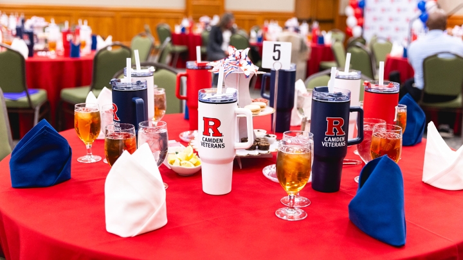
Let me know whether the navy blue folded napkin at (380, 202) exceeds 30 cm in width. no
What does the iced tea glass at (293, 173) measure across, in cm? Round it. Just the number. 8
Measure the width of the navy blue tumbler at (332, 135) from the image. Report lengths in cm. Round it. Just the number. 13
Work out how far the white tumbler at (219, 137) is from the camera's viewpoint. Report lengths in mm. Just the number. 1730
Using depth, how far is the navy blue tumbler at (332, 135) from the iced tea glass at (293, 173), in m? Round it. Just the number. 0.19
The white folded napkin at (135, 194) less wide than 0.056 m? no
